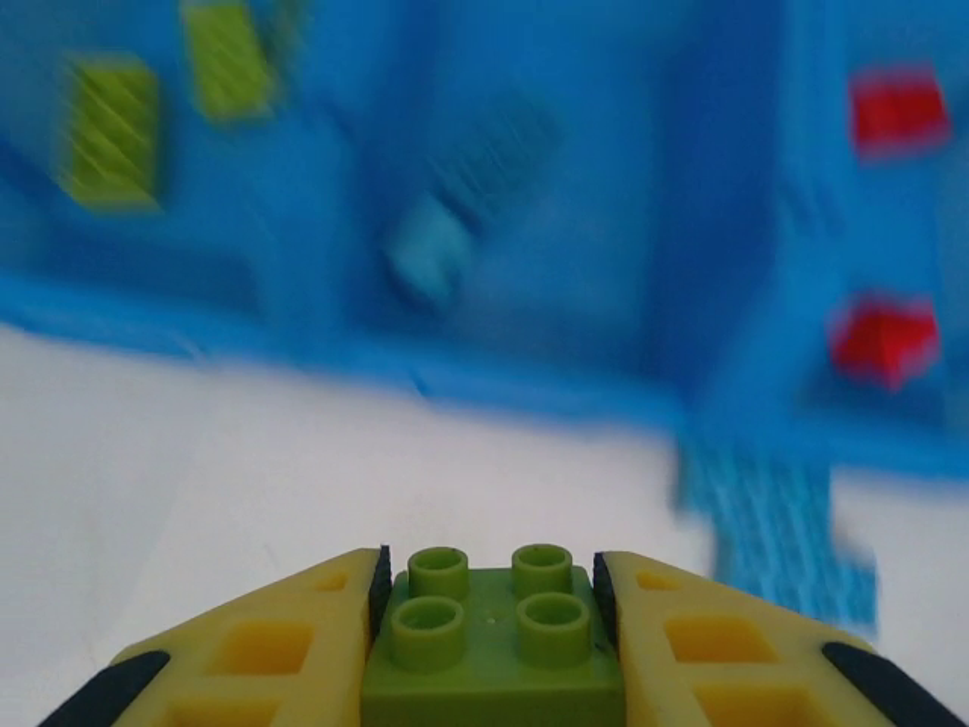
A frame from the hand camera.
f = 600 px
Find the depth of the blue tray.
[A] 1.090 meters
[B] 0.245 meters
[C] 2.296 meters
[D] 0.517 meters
[B]
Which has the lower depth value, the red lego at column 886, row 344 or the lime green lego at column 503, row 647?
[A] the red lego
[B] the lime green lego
[B]
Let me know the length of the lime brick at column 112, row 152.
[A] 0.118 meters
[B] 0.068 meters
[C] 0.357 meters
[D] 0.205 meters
[B]
